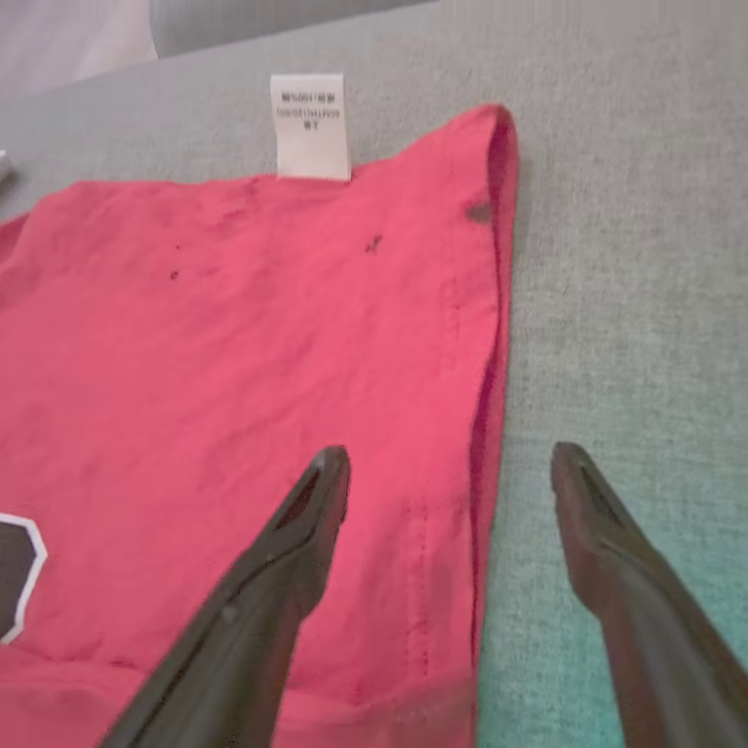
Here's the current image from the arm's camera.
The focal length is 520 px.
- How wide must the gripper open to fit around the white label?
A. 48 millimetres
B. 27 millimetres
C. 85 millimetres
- B
